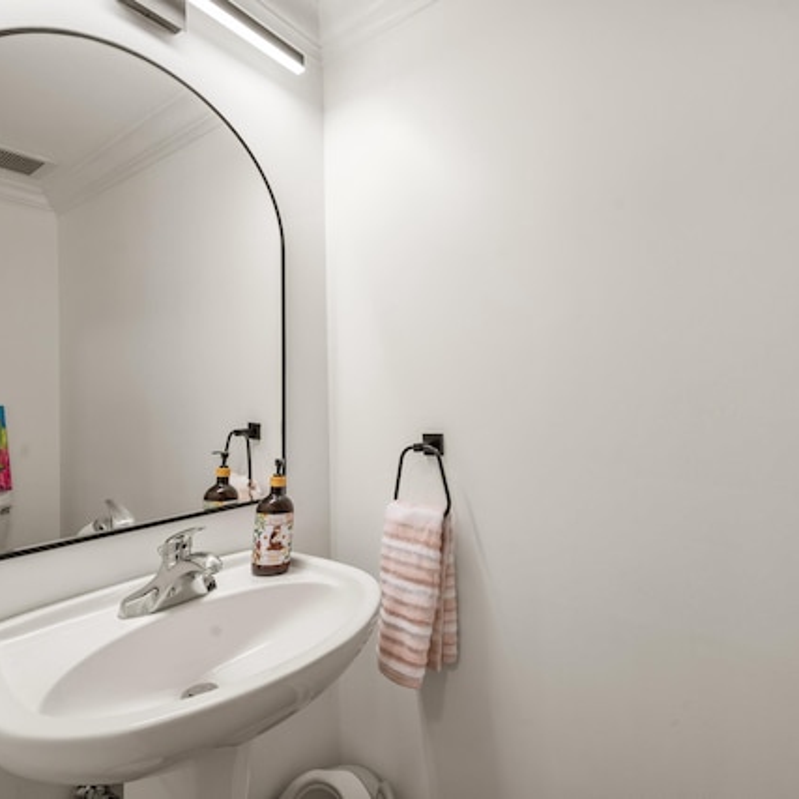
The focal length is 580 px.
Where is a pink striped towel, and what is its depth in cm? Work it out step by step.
Pixel: (416, 594)
Edges: (414, 687), (418, 506)
Span in the image = √((418 - 414)² + (687 - 506)²) = 181 px
Physical span ≈ 33.2 cm
Distance from the camera = focal length · physical span / span in the image = 580 · 33.2 / 181 = 106.4 cm
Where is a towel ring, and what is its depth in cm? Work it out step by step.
Pixel: (438, 463)
Edges: (406, 448), (451, 508)
Span in the image = √((451 - 406)² + (508 - 448)²) = 75 px
Physical span ≈ 14.5 cm
Distance from the camera = focal length · physical span / span in the image = 580 · 14.5 / 75 = 112.1 cm
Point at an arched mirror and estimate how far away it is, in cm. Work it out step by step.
Pixel: (77, 298)
Edges: (62, 545), (88, 36)
Span in the image = √((88 - 62)² + (545 - 36)²) = 510 px
Physical span ≈ 81.5 cm
Distance from the camera = focal length · physical span / span in the image = 580 · 81.5 / 510 = 92.7 cm
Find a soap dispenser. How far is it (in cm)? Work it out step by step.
Pixel: (274, 526)
Edges: (268, 575), (279, 459)
Span in the image = √((279 - 268)² + (575 - 459)²) = 117 px
Physical span ≈ 21.0 cm
Distance from the camera = focal length · physical span / span in the image = 580 · 21.0 / 117 = 104.1 cm
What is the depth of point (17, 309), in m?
0.87
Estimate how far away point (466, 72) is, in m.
1.08
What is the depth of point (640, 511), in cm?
92.5
